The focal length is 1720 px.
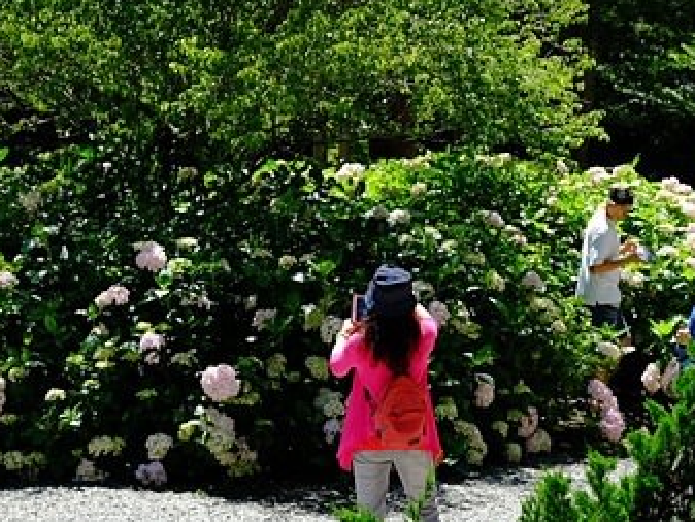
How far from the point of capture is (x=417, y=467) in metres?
6.65

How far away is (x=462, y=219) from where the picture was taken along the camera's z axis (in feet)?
38.3

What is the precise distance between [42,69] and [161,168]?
44.8 inches

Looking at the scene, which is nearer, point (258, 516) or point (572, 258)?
point (258, 516)

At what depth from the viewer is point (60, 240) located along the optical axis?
10.7 m

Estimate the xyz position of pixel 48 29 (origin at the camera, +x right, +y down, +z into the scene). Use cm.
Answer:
(-182, -141, 1040)

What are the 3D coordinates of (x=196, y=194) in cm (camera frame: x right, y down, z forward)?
(-99, -43, 1133)

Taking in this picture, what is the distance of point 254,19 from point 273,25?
164mm

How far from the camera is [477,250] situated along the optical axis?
11.0 meters

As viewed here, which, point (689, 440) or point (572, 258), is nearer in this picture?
point (689, 440)

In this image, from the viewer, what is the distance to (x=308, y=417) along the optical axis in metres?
9.67

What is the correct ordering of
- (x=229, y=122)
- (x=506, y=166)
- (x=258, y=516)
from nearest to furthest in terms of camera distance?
(x=258, y=516) < (x=229, y=122) < (x=506, y=166)

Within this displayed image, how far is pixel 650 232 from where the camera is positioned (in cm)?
1286

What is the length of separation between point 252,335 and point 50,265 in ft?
4.57

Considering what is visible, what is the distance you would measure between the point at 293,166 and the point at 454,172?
48.6 inches

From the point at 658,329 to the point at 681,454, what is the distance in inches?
316

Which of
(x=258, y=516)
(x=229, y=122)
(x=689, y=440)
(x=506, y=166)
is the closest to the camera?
(x=689, y=440)

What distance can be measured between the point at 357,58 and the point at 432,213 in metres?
1.60

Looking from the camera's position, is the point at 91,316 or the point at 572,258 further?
the point at 572,258

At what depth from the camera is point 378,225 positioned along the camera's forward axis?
10.9 metres

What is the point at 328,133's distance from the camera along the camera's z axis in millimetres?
11706

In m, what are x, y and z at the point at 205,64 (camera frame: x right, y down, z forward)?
(-0.83, -1.15, 10.06)

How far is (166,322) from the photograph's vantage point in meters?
9.96
